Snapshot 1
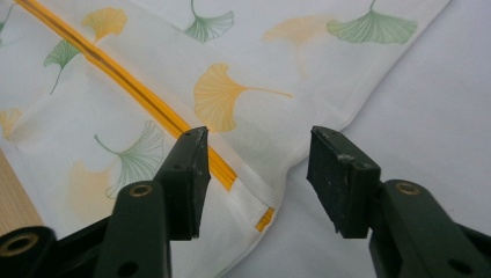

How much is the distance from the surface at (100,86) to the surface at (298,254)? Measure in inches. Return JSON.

{"answer_in": 7.6}

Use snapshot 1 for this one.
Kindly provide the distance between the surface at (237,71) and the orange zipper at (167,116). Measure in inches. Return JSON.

{"answer_in": 2.3}

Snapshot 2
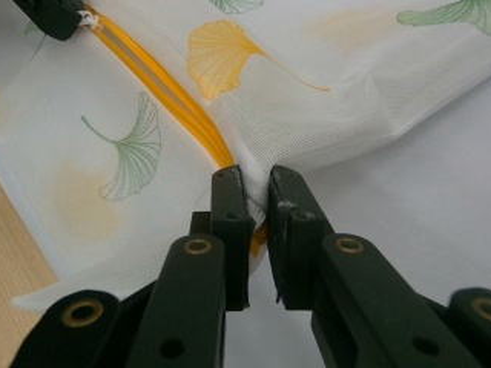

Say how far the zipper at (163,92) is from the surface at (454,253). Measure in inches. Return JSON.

{"answer_in": 6.0}

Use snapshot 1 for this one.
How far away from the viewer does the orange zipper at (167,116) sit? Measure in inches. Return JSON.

{"answer_in": 7.0}

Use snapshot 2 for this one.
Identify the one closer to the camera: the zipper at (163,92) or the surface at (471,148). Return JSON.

{"answer": "surface at (471,148)"}

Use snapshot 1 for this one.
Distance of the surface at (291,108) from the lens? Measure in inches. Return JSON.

{"answer_in": 6.3}

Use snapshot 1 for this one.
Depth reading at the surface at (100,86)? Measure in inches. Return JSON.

{"answer_in": 8.0}

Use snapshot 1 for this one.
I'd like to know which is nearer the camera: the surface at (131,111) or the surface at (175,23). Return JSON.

{"answer": "surface at (131,111)"}

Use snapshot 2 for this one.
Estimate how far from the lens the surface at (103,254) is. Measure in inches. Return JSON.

{"answer_in": 6.4}

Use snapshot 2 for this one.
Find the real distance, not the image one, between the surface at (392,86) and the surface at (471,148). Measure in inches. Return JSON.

{"answer_in": 1.7}

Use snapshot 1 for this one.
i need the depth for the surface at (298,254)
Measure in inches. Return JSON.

{"answer_in": 5.0}

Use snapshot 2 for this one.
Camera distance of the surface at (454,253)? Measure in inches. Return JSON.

{"answer_in": 5.2}

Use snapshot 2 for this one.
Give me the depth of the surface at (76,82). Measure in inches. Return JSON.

{"answer_in": 7.8}

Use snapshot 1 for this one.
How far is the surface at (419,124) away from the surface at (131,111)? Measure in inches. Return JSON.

{"answer_in": 7.4}

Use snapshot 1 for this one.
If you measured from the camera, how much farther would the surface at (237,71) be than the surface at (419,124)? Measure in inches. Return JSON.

{"answer_in": 1.6}

